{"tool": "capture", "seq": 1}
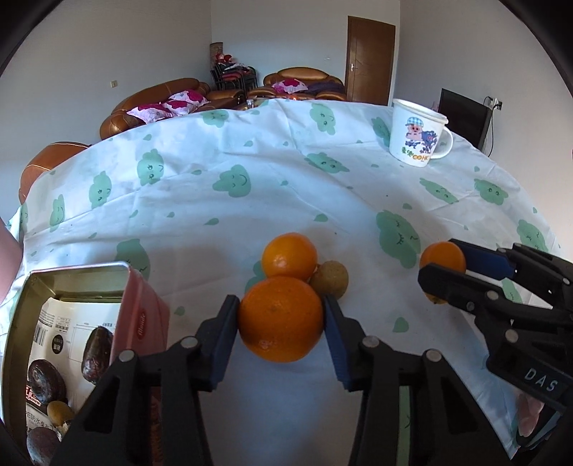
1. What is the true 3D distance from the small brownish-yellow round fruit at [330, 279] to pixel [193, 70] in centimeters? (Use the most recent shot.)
Approximately 428.7 cm.
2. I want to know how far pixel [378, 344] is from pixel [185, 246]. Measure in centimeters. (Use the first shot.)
Approximately 16.2 cm.
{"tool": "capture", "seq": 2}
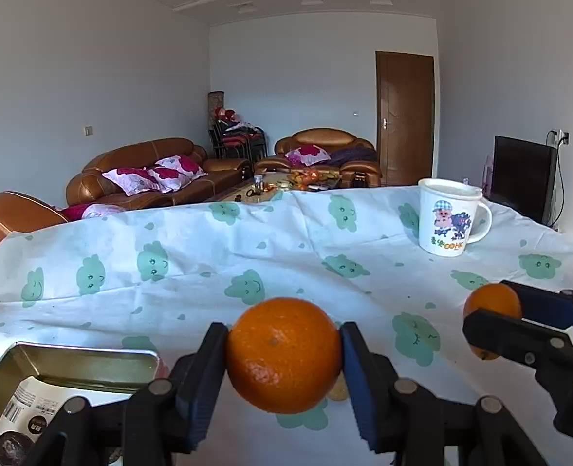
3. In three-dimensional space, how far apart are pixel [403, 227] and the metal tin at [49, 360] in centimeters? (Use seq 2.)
Approximately 49.2 cm.
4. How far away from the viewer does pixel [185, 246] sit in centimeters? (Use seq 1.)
Approximately 17.6 cm.
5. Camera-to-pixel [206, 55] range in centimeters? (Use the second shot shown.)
Approximately 415.6 cm.
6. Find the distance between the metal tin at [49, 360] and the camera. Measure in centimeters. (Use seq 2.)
Approximately 16.5 cm.
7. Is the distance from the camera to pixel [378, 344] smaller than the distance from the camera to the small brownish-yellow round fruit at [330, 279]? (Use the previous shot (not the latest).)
Yes.
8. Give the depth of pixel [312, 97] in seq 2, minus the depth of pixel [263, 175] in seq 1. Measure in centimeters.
388.1 cm.
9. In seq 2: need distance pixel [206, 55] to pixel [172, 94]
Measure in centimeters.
Approximately 125.2 cm.
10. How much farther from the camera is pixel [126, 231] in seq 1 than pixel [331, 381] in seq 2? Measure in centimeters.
9.1 cm.
